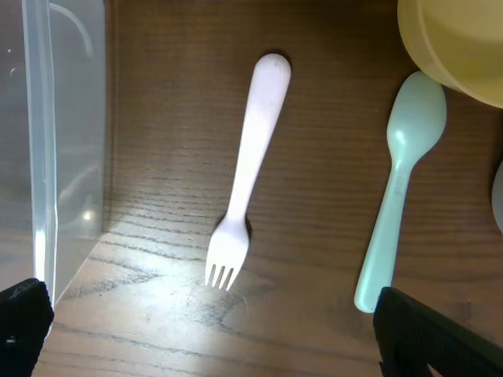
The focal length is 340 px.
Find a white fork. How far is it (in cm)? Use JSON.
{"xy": [227, 247], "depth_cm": 22.4}
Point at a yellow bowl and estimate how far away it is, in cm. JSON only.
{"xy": [475, 40], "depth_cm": 19.2}
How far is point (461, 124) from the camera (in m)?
0.203
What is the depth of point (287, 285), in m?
0.238
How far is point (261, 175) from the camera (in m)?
0.219
